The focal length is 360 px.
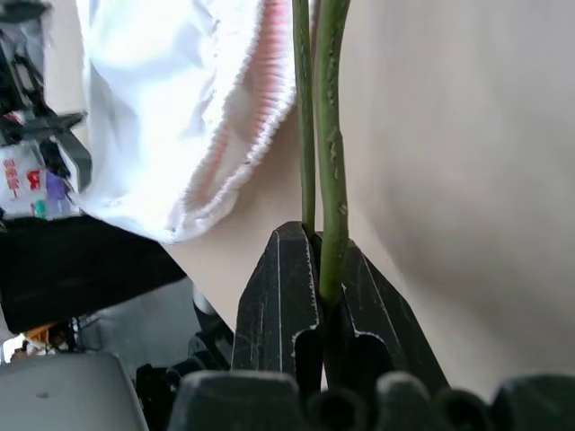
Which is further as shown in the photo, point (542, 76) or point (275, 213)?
point (275, 213)

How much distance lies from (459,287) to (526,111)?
0.158 feet

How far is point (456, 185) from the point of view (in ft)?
0.32

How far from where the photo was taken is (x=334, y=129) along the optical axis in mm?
57

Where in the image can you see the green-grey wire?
[329,134]

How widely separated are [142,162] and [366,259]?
20.1 cm

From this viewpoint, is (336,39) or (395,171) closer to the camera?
(336,39)

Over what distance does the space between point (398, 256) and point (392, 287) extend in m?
0.05

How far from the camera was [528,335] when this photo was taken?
8.8 centimetres

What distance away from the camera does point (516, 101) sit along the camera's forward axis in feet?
0.28

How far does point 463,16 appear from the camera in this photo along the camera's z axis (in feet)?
0.30

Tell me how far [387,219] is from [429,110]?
1.38 inches

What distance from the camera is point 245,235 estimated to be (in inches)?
6.91

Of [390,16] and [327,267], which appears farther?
[390,16]

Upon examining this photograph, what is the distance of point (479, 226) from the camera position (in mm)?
93

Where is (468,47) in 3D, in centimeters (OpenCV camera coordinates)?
(4.8, -4.3, 9.0)

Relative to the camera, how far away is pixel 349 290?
6.3 cm

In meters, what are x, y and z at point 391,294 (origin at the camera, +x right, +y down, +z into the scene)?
(0.020, 0.015, 0.064)
